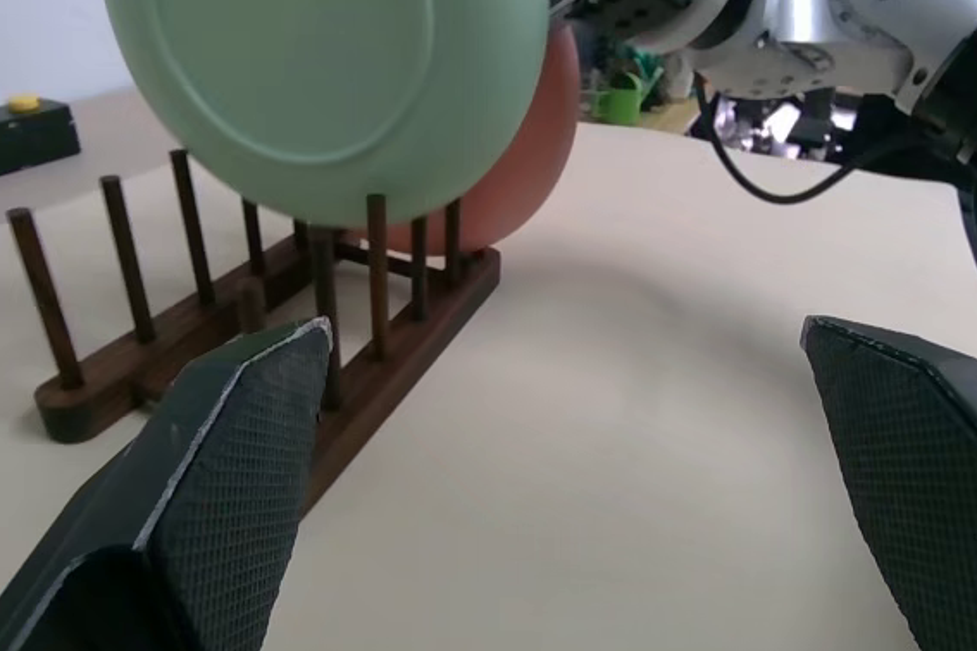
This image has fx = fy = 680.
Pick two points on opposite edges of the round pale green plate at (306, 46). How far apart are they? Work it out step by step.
True span ≈ 17.6 cm
Edges: (121, 46), (543, 46)
Apparent span = 543 - 121 = 422 px
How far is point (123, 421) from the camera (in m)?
0.29
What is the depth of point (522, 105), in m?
0.28
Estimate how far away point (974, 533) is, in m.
0.07
